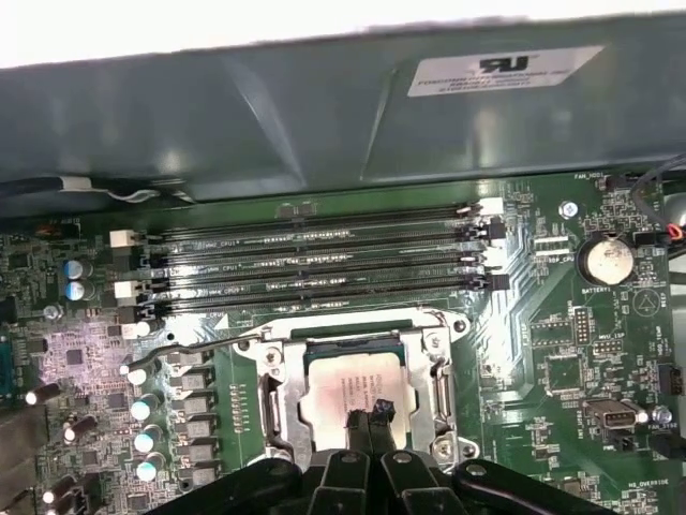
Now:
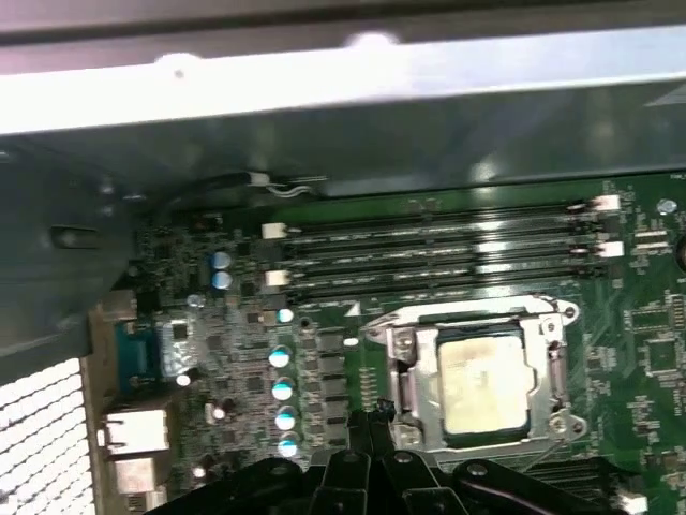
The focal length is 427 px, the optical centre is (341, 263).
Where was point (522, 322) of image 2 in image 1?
[403, 337]
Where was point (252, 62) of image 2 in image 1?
out of view
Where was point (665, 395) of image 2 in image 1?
[567, 416]
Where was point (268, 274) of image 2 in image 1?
[116, 284]
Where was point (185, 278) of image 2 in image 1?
[43, 288]
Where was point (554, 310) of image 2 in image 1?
[440, 324]
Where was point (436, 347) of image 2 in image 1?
[308, 363]
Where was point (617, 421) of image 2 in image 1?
[514, 444]
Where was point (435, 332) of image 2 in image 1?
[306, 347]
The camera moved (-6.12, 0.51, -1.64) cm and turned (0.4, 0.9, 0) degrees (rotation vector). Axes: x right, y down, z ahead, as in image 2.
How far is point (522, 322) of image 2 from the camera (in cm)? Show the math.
Same point in image 1: (403, 337)
Lens distortion: small
Corrected for the turn = (403, 337) rotated by (-0.4, -0.9, 0) degrees = (396, 340)
Parallax in x = 396 - 522 = -126 px
Pixels from centre = 396 - 341 = 55 px
Depth = (focal length · move right - pixels from centre · move ahead) / parallax = (427 · (-6.12) - 55 · (-1.64)) / (-126) = (-2613.24 - (-90.2)) / (-126) = -2523.04 / (-126) = 20.0 cm
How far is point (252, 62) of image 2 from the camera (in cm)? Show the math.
Same point in image 1: out of view, so can't triangulate
Depth by eye ≈ 5.0 cm
